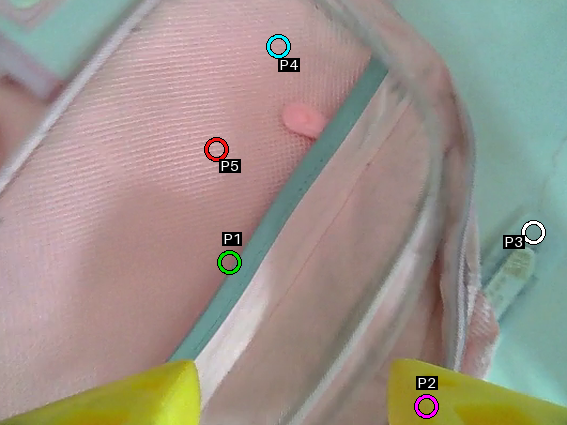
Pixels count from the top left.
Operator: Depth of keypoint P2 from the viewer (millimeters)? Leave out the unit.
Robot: 69
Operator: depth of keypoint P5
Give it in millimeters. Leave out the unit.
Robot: 192
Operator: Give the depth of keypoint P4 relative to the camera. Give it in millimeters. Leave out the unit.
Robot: 201
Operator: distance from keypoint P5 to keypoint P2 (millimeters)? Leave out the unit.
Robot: 148
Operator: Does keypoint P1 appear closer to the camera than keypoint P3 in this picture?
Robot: Yep
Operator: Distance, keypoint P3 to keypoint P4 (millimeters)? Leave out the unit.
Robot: 254
